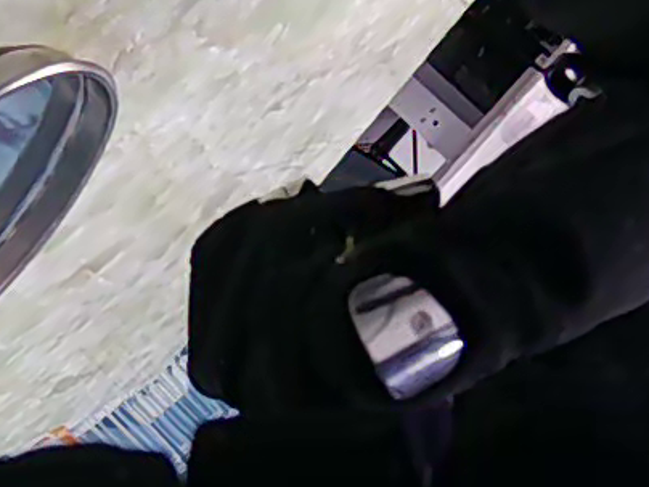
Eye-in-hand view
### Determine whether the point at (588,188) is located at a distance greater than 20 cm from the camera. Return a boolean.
False

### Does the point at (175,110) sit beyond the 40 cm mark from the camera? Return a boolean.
True

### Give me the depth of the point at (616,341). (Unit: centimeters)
16 cm

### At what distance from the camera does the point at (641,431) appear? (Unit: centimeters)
6 cm

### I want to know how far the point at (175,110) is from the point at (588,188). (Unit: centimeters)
43 cm

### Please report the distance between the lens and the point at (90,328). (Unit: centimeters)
71 cm

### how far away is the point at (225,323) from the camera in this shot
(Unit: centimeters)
16 cm

